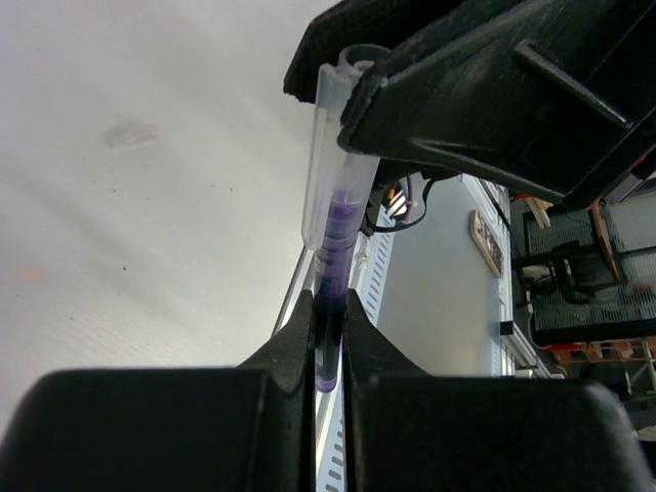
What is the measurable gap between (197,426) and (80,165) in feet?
0.875

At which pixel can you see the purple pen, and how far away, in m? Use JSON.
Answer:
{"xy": [325, 338], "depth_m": 0.097}

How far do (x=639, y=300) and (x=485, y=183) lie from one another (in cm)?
396.6

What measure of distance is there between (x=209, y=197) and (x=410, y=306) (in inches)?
12.35

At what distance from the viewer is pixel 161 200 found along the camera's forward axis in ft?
0.934

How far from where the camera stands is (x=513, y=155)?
0.330ft

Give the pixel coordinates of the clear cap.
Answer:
[328,174]

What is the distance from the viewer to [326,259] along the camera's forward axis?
0.102m

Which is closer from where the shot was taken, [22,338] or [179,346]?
[22,338]

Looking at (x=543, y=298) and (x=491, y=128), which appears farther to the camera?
(x=543, y=298)

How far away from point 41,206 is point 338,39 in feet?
0.758

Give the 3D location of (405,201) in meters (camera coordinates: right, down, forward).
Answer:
(0.102, -0.066, 0.574)

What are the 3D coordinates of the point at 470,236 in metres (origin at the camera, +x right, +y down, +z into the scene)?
(0.268, -0.023, 0.784)

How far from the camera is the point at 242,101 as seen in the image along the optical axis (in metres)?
0.373

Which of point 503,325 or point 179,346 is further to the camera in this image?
point 503,325

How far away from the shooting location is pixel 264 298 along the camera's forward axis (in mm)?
339

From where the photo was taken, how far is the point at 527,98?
0.276 ft

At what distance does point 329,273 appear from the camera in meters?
0.106

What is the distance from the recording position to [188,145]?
313mm
